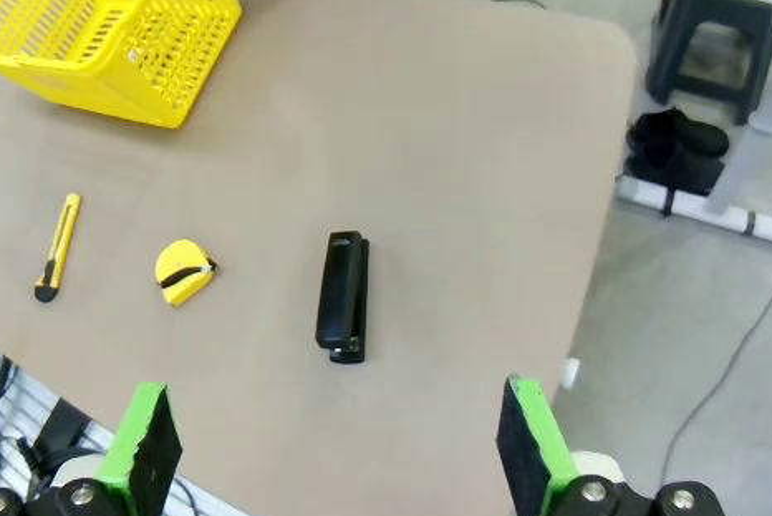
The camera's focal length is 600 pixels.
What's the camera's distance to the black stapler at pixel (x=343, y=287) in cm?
53.0cm
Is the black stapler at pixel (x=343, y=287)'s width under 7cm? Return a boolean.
True
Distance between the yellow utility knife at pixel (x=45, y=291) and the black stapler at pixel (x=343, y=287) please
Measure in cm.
39.7cm
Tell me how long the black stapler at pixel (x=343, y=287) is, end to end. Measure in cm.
11.8cm
